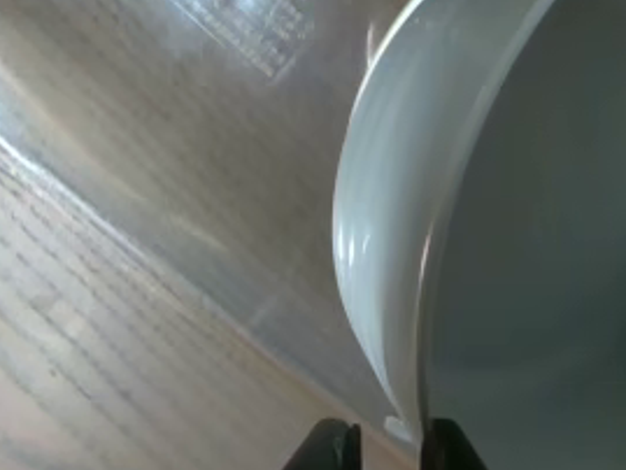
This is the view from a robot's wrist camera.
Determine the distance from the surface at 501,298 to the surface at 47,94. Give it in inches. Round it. Best guess: 5 inches.
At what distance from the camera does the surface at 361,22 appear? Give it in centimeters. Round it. The depth is 19 centimeters.
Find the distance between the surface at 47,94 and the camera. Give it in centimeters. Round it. Approximately 20 centimeters.
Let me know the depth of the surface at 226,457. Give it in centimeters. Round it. Looks like 23 centimeters.
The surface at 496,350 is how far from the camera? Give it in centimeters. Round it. Roughly 18 centimeters from the viewpoint.
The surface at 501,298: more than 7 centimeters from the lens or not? yep
